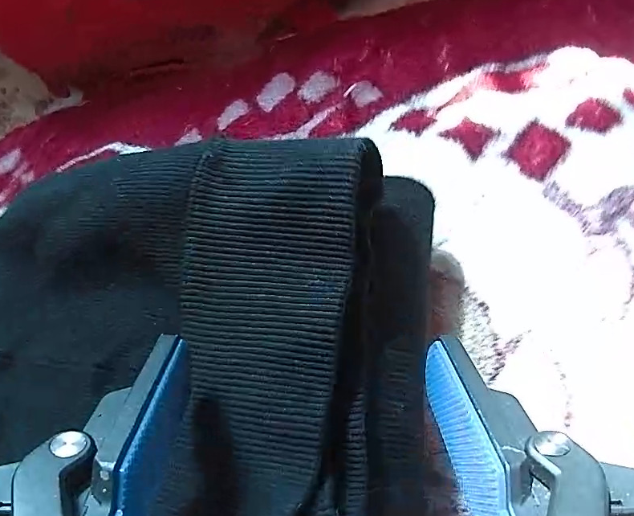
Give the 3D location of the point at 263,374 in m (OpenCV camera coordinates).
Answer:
(-0.013, 0.030, 0.124)

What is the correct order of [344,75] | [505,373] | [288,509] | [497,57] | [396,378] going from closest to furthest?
1. [288,509]
2. [396,378]
3. [505,373]
4. [497,57]
5. [344,75]

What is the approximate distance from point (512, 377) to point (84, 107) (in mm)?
384

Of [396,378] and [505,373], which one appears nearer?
[396,378]

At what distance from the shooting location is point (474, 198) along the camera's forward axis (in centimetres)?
18.4

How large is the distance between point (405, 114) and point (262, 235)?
11.5cm

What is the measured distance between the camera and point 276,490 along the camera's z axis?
0.354 ft

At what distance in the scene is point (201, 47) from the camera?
352 mm

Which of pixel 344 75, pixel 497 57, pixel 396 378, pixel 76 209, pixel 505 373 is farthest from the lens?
pixel 344 75

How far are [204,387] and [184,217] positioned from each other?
0.052 metres

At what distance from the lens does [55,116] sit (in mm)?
397

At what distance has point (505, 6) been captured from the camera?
24.3 centimetres

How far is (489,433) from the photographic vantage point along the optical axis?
84 mm

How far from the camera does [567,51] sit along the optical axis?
0.202 m

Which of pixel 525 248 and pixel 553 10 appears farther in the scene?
pixel 553 10

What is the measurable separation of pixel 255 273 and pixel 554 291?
9.9 centimetres

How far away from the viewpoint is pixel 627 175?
0.525 feet

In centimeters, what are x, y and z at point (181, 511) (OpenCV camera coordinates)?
(-3.4, 6.5, 11.1)

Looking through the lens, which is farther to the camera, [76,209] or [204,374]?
[76,209]

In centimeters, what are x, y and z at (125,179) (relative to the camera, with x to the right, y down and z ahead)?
(-6.7, -2.7, 16.3)

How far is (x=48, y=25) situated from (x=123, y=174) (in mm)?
286

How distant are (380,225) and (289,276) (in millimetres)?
33

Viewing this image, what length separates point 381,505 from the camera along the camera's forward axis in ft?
0.370
